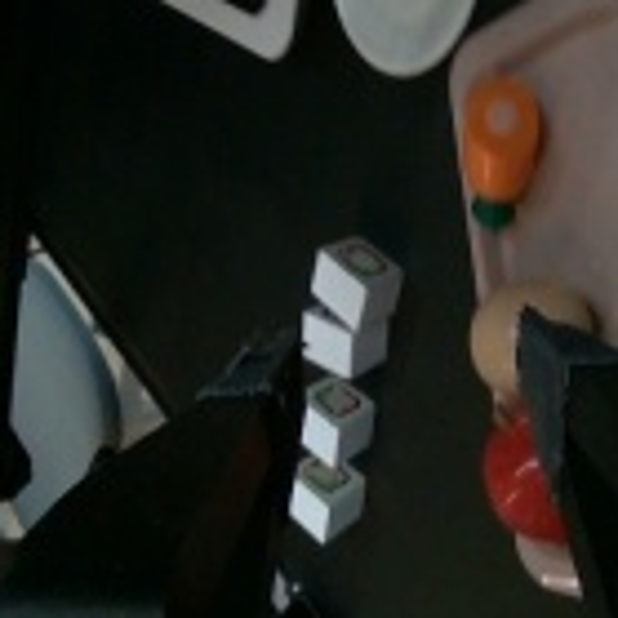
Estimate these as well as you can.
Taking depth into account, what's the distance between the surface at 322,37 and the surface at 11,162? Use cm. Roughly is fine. Close to 44 cm.
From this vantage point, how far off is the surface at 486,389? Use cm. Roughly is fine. About 38 cm from the camera.
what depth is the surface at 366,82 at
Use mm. It's about 408 mm away.
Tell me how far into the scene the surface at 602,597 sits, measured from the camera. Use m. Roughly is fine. Roughly 0.11 m from the viewpoint.
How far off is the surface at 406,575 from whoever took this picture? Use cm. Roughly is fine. Estimated at 44 cm.
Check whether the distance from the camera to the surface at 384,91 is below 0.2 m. no
